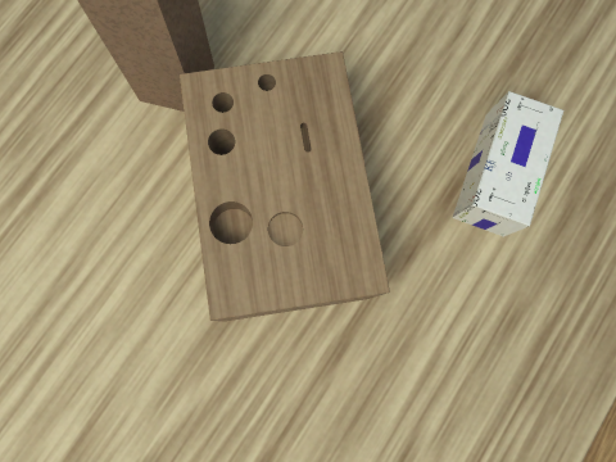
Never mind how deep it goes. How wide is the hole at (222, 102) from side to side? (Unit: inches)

0.5

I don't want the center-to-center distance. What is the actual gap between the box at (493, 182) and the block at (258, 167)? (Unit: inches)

3.0

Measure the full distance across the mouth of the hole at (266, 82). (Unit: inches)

0.5

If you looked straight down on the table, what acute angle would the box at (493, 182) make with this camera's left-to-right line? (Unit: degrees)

69

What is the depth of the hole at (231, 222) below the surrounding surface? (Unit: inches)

0.7

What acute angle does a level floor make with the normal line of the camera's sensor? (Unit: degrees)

78

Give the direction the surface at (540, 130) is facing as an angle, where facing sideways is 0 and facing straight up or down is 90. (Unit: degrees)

90

